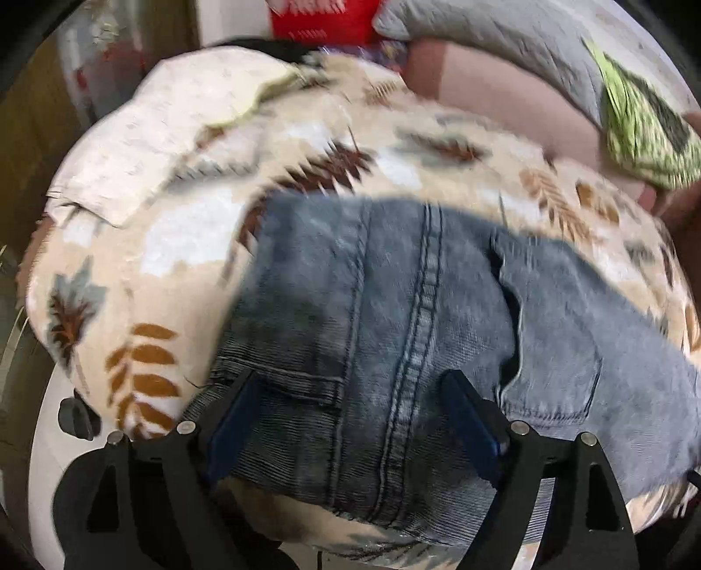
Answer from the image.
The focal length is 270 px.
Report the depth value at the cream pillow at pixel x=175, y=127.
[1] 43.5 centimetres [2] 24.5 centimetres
[2] 24.5 centimetres
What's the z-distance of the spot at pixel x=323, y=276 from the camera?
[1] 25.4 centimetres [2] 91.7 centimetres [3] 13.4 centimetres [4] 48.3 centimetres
[3] 13.4 centimetres
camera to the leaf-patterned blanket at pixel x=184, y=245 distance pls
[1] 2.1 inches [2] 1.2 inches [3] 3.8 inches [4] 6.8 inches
[4] 6.8 inches
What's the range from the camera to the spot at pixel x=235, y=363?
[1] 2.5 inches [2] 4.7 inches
[2] 4.7 inches
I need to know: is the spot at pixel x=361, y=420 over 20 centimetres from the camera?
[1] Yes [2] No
[2] No
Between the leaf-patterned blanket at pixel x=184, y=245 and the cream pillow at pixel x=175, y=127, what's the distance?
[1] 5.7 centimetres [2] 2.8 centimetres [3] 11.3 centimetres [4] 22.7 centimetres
[4] 22.7 centimetres
